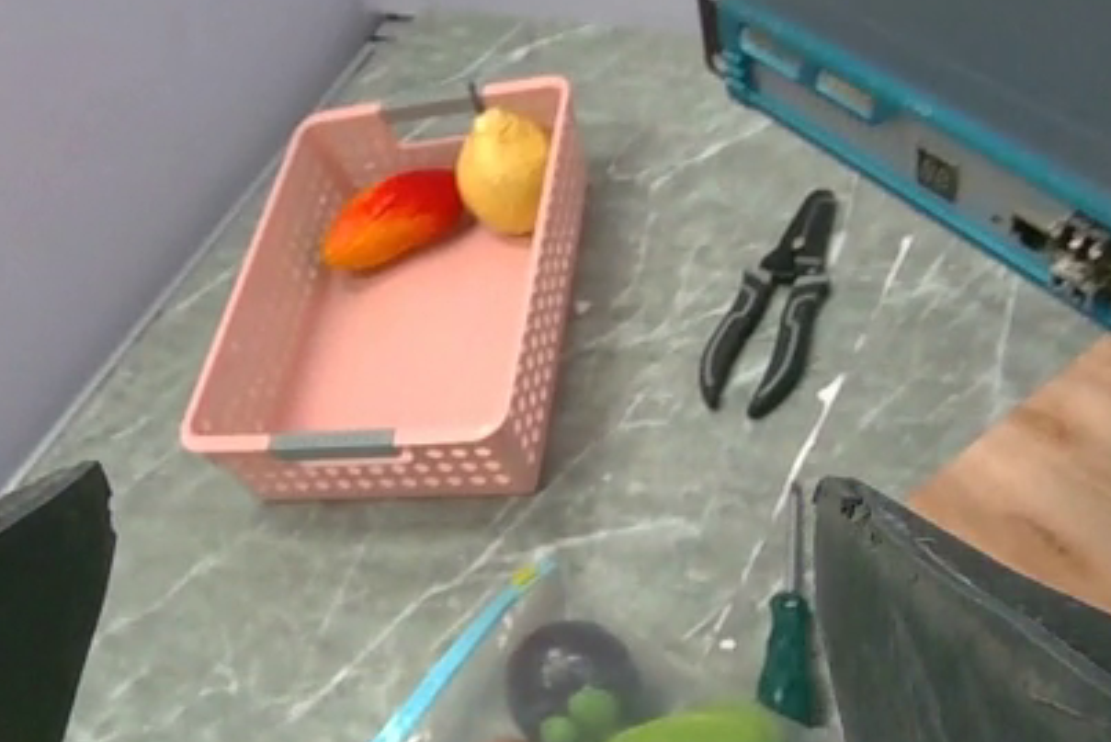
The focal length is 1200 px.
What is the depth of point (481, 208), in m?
0.812
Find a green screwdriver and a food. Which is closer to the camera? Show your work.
Green screwdriver: at (787, 677), depth ≈ 57.0 cm
Food: at (403, 213), depth ≈ 83.2 cm
Comparison: 57.0 < 83.2
Closer to the camera: green screwdriver
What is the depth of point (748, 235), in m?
0.779
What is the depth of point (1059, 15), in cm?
35.5
